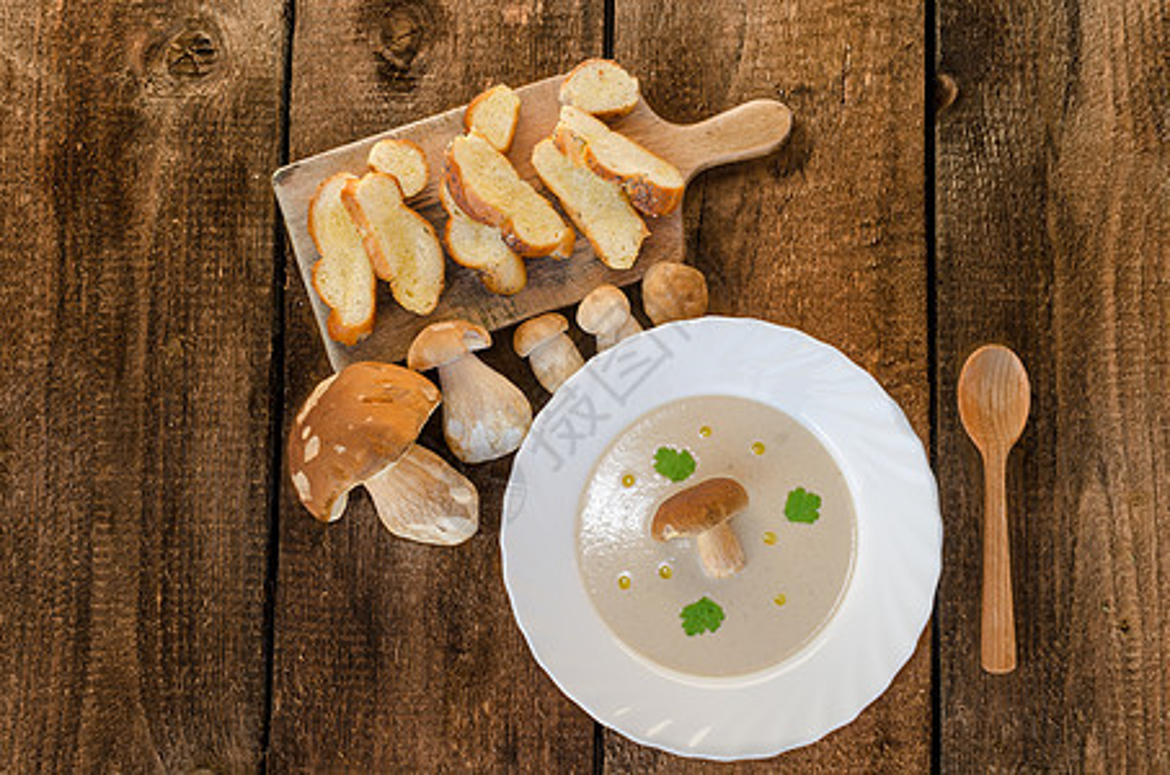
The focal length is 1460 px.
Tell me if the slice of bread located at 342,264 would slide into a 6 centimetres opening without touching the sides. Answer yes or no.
Yes.

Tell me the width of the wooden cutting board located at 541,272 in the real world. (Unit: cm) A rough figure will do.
Around 12 centimetres.

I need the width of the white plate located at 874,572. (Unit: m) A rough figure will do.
Around 0.22 metres.

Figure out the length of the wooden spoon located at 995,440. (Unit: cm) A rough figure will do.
Around 17 centimetres.

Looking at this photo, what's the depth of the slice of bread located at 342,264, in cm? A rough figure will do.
Around 78 centimetres.

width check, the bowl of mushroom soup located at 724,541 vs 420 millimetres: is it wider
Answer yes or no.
No.

